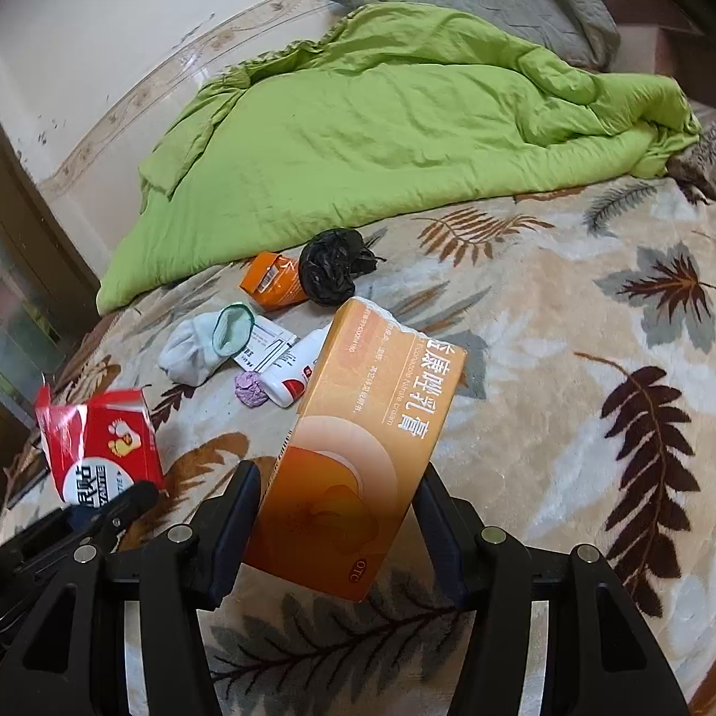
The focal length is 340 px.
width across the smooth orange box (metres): 0.04
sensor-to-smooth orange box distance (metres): 0.11
